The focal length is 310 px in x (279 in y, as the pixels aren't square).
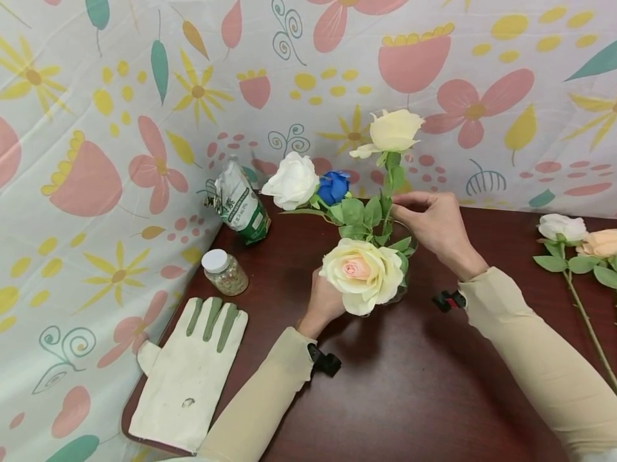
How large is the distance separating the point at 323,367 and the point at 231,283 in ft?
0.767

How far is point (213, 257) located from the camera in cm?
53.8

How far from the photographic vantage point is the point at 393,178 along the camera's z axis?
0.426 meters

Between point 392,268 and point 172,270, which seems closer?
point 392,268

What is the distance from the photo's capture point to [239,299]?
0.618 m

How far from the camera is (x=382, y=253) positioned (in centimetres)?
31.9

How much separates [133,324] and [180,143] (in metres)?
0.344

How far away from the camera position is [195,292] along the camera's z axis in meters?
0.637

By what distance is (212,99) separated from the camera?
55.2 cm

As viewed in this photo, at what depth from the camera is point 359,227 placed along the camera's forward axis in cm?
43.7

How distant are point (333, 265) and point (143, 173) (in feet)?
1.007

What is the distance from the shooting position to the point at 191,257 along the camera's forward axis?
2.036 ft

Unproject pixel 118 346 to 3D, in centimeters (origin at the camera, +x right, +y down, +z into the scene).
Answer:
(-30.4, 20.6, 49.3)

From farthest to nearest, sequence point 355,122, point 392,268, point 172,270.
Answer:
1. point 172,270
2. point 355,122
3. point 392,268

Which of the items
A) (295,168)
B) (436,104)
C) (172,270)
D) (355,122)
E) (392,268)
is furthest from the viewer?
(172,270)

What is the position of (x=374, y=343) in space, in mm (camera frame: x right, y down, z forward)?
(113, 215, 522)

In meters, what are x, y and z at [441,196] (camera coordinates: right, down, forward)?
(0.176, -0.050, 0.400)

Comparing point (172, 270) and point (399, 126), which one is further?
point (172, 270)

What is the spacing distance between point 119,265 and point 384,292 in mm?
367

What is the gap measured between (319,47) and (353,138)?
0.181 meters

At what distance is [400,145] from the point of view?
384 mm

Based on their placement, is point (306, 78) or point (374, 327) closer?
point (306, 78)

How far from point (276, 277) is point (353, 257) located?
0.361 metres
